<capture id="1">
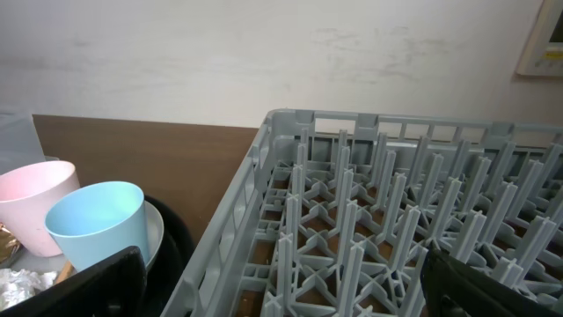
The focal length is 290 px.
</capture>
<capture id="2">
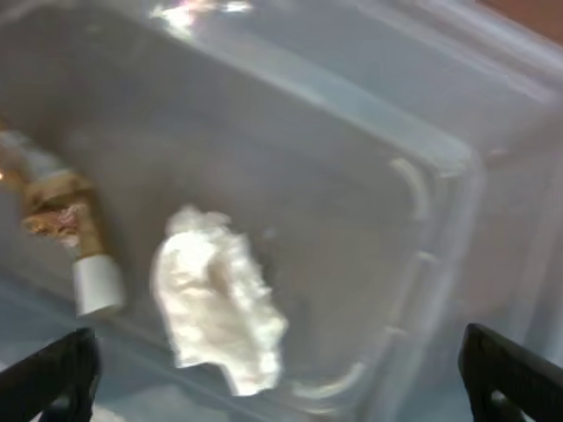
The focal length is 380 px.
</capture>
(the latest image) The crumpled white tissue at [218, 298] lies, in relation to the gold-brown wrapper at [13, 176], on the right side of it in the image.
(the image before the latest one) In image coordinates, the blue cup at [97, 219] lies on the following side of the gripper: left.
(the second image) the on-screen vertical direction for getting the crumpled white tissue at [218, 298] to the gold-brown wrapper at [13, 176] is up
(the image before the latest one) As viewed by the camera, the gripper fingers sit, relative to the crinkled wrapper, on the right.
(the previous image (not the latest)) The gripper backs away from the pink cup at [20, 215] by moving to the right.
